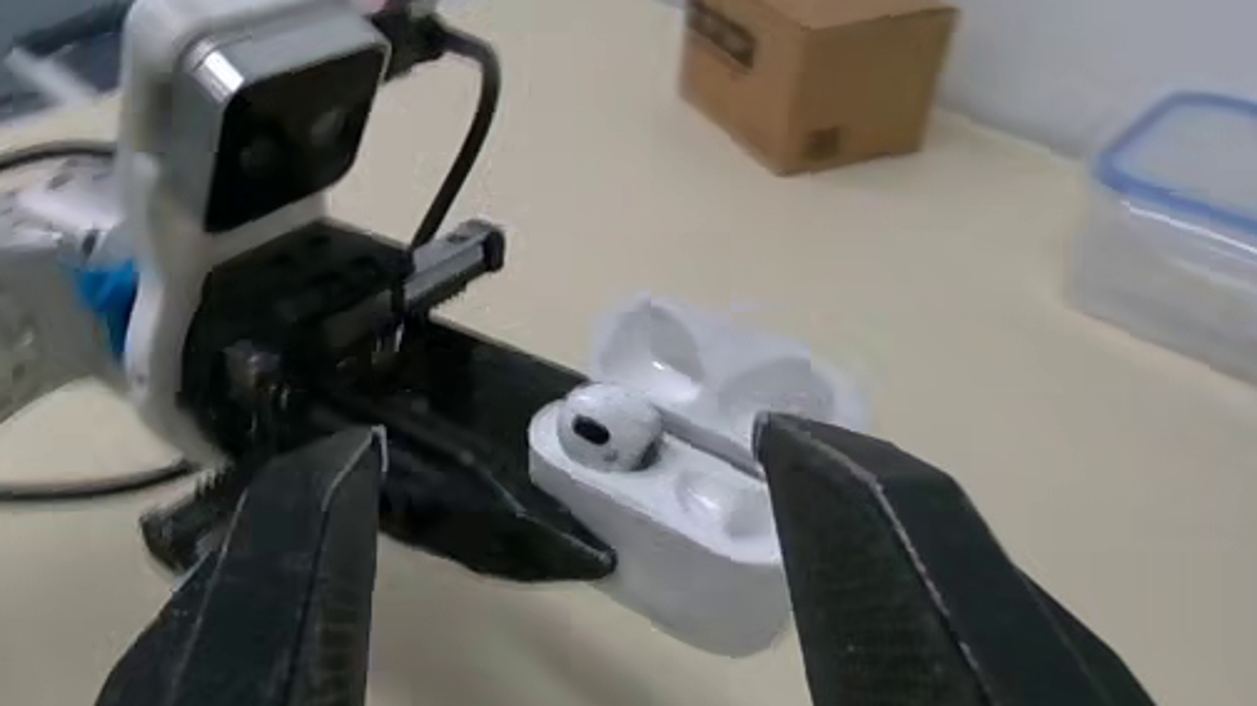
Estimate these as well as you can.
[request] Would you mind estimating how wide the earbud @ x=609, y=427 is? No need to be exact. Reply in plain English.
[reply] For the earbud @ x=609, y=427, the width is 17 millimetres.
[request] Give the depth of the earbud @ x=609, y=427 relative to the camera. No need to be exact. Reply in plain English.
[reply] The scene depth at the earbud @ x=609, y=427 is 164 millimetres.
